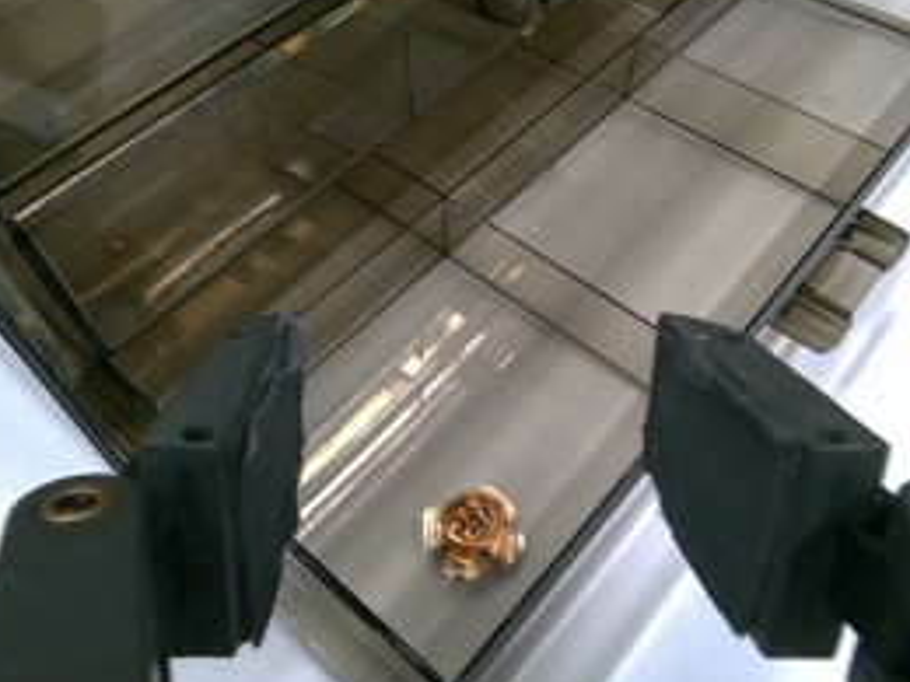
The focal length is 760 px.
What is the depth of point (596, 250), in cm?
17.5
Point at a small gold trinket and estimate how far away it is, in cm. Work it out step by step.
Position in the image: (467, 526)
Endpoints: (444, 548), (517, 514)
Size in pixels = sqrt((517 - 444)^2 + (548 - 514)^2) = 81 px
True size ≈ 1.4 cm
Depth = focal length * true size / size in pixels = 760 * 1.4 / 81 = 13.1 cm
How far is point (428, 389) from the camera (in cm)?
15.7
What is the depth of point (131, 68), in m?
0.10
